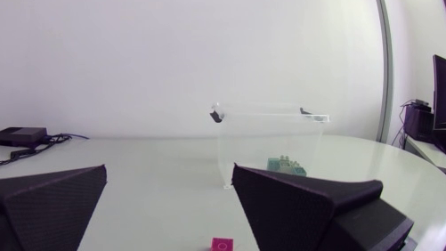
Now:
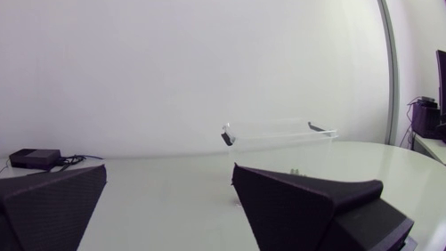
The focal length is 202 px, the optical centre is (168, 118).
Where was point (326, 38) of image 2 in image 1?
[321, 30]
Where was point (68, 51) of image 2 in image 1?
[59, 27]
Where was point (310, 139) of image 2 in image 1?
[301, 121]
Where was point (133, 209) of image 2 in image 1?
[116, 186]
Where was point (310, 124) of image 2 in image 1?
[301, 109]
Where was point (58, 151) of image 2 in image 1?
[44, 129]
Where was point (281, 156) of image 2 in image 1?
[271, 136]
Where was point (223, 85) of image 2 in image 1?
[215, 67]
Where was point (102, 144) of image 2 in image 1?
[89, 123]
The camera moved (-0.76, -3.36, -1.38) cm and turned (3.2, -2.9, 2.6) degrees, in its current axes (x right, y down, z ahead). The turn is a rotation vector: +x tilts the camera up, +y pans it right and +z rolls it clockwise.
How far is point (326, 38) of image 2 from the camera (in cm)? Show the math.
Match in image 1: (321, 30)
Lens distortion: too large to triangulate
Estimated depth ≈ 71.3 cm
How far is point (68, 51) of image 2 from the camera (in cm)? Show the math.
Match in image 1: (59, 27)
Lens distortion: too large to triangulate
Estimated depth ≈ 76.8 cm
